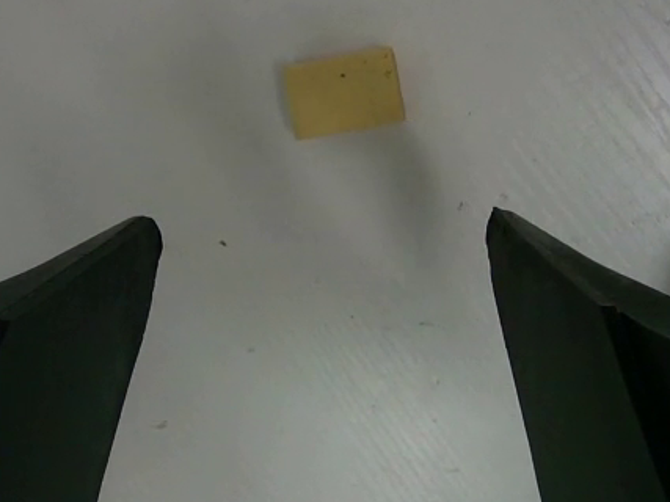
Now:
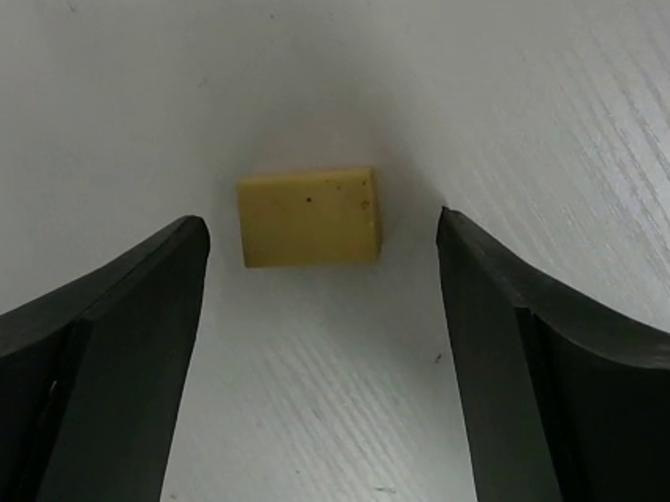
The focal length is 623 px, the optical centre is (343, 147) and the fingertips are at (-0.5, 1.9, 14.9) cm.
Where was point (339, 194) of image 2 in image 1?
[366, 68]
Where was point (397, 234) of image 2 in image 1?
[418, 101]
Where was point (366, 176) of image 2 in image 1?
[387, 51]
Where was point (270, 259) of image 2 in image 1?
[314, 130]
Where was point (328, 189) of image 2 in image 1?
[357, 64]
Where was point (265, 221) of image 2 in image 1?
[307, 98]
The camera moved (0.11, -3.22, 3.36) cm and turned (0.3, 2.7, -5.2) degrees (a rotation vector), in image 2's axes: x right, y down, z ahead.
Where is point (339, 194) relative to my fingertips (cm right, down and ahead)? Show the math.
Same point in image 1: (366, 68)
Lens distortion: small
Without the rotation = (366, 68) rotated by (-0.3, -2.7, 5.2) degrees = (344, 72)
Disparity in y = 72 - 194 = -122 px
Pixels from centre = 72 - 147 = -75 px
Depth = (focal length * move down - pixels from centre * move ahead) / disparity = (623 * (-3.22) - (-75) * 3.36) / (-122) = (-2006.06 - (-252)) / (-122) = -1754.06 / (-122) = 14.4 cm
Right of the camera = (x - centre x) * depth / focal length = (339 - 343) * 14.4 / 623 = -0.1 cm
Down from the camera = (y - centre y) * depth / focal length = (194 - 147) * 14.4 / 623 = 1.1 cm
From the fingertips = (right, down, depth) - fingertips = (-0.1, 1.1, 14.4) - (-0.5, 1.9, 14.9) = (0.4, -0.8, -0.5) cm
Between the fingers? yes
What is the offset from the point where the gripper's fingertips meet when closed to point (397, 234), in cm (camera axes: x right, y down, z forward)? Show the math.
Same point in image 1: (418, 101)
Lens distortion: small
Without the rotation = (418, 101) rotated by (-0.3, -2.7, 5.2) degrees = (392, 110)
Disparity in y = 110 - 234 = -124 px
Pixels from centre = 110 - 147 = -37 px
Depth = (focal length * move down - pixels from centre * move ahead) / disparity = (623 * (-3.22) - (-37) * 3.36) / (-124) = (-2006.06 - (-124.32)) / (-124) = -1881.74 / (-124) = 15.2 cm
Right of the camera = (x - centre x) * depth / focal length = (397 - 343) * 15.2 / 623 = 1.3 cm
Down from the camera = (y - centre y) * depth / focal length = (234 - 147) * 15.2 / 623 = 2.1 cm
From the fingertips = (right, down, depth) - fingertips = (1.3, 2.1, 15.2) - (-0.5, 1.9, 14.9) = (1.8, 0.2, 0.3) cm
Between the fingers? yes
